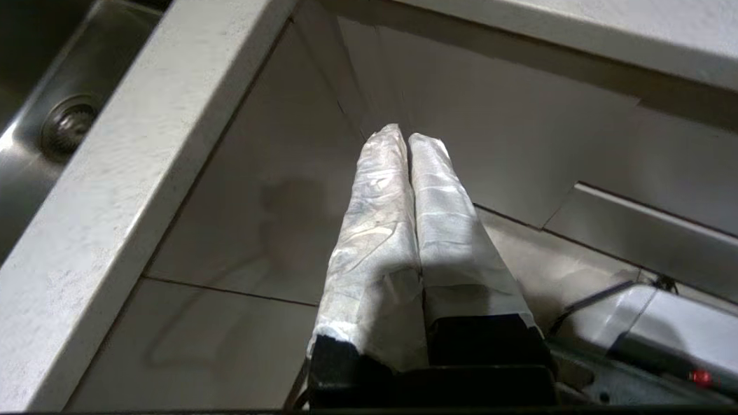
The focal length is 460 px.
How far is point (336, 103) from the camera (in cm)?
70.8
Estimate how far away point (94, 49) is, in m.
0.78
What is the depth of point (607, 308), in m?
0.82
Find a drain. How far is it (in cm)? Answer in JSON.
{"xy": [66, 127], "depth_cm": 73.5}
